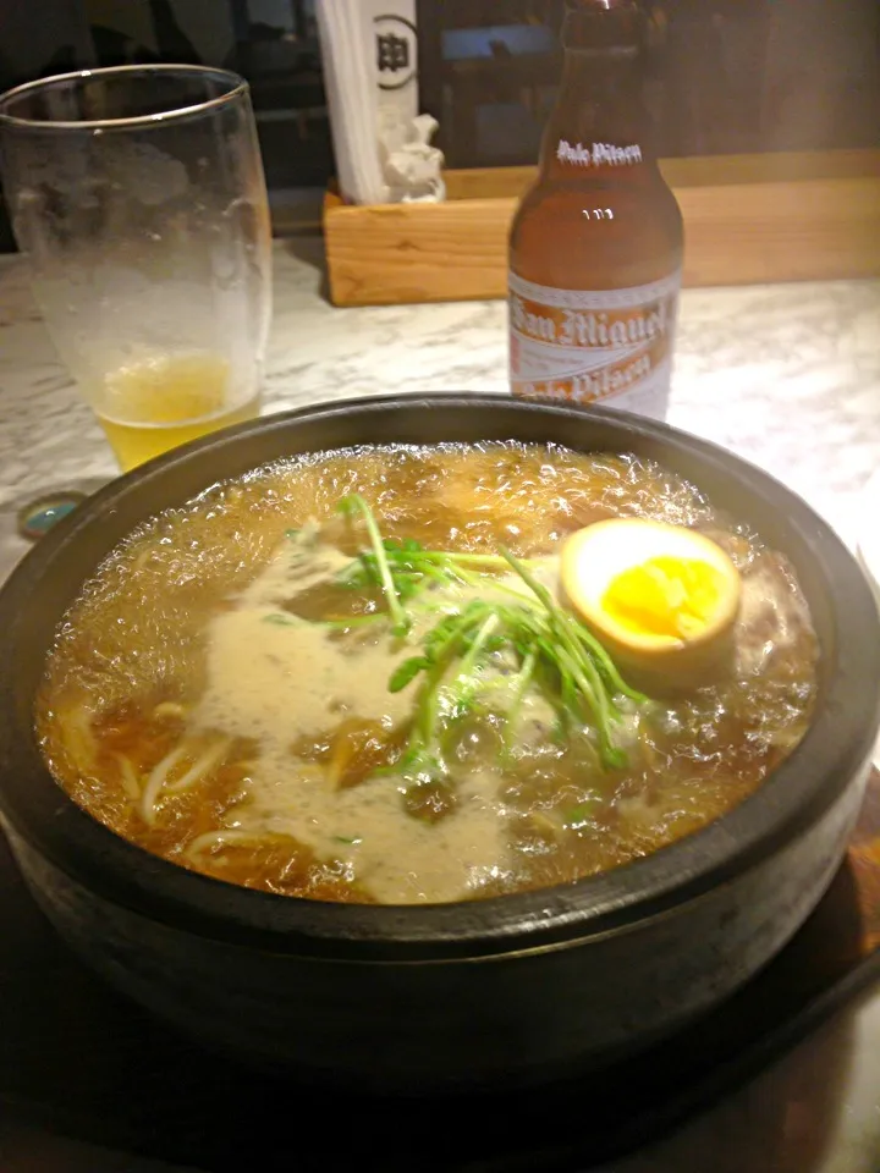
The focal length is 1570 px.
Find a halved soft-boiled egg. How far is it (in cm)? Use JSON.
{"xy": [652, 589], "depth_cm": 42.9}
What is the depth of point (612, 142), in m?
0.527
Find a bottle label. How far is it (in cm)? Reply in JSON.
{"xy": [594, 343], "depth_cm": 52.9}
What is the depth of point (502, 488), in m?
0.511
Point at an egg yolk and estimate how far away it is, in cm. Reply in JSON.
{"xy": [665, 596], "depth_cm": 42.7}
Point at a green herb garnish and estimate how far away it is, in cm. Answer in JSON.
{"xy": [485, 648], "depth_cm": 42.4}
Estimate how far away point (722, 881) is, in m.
0.341
